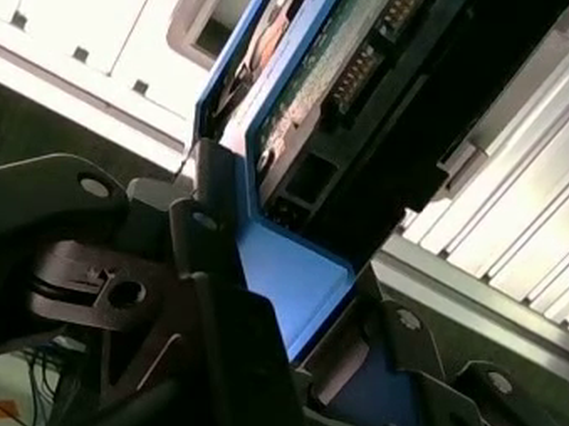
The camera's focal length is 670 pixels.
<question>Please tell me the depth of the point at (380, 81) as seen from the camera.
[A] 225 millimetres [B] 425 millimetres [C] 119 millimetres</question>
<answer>[C]</answer>
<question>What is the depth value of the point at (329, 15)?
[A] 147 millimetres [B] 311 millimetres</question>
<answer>[A]</answer>
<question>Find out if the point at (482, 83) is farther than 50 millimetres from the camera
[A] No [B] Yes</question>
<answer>[B]</answer>
